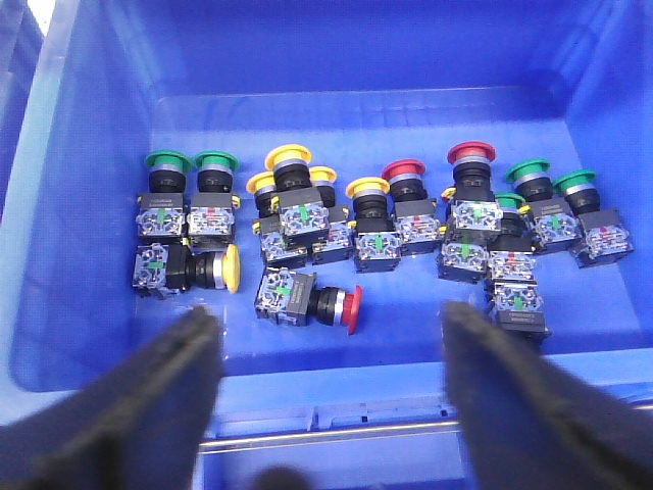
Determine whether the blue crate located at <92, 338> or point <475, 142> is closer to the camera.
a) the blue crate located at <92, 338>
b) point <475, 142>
a)
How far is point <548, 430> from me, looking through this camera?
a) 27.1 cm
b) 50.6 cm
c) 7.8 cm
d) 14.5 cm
c)
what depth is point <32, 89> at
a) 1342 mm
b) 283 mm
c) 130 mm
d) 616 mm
b)
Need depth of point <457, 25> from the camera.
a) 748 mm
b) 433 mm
b)
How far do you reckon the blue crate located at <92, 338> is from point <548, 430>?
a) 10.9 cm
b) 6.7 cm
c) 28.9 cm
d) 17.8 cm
c)
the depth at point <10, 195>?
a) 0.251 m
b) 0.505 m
a)
